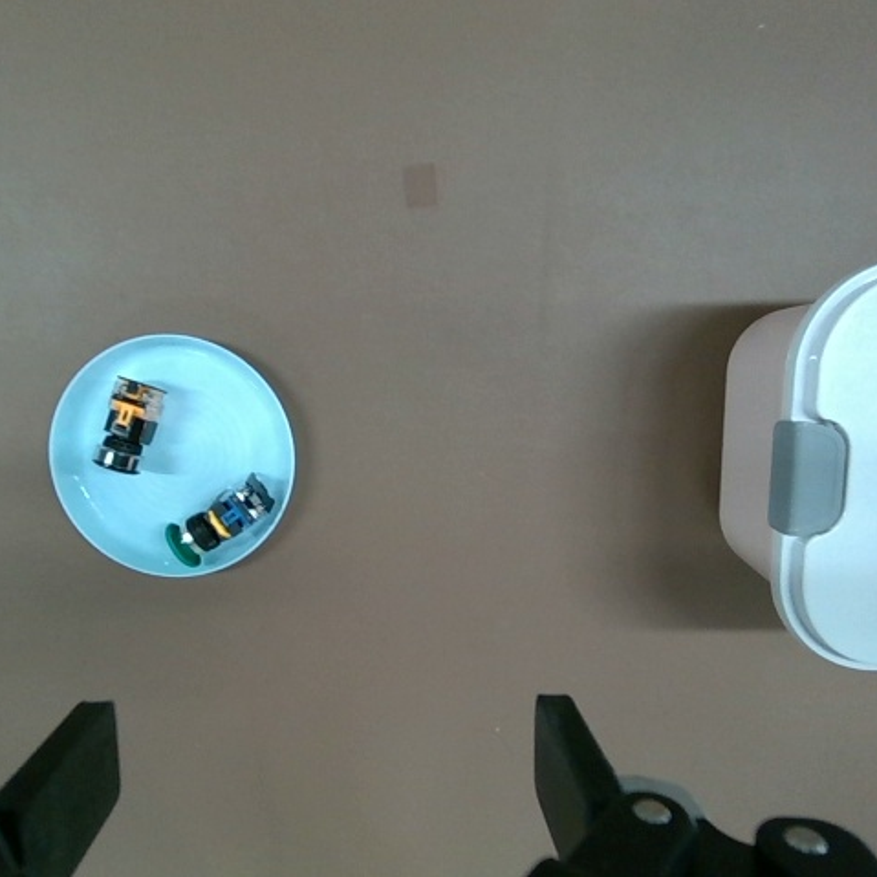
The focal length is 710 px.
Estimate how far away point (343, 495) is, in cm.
55.1
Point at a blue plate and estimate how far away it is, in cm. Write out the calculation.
Position in the image: (226, 429)
Edges: (50, 455), (293, 455)
Size in the image = 293 - 50 = 243 px
True size ≈ 18.5 cm
Distance = focal length * true size / size in the image = 710 * 18.5 / 243 = 54.1 cm
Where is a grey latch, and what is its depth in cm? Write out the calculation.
Position in the image: (806, 484)
Edges: (804, 536), (811, 423)
Size in the image = sqrt((811 - 804)^2 + (536 - 423)^2) = 113 px
True size ≈ 6.2 cm
Distance = focal length * true size / size in the image = 710 * 6.2 / 113 = 39.0 cm
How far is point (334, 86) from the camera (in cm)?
50.9
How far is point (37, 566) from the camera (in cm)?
56.3
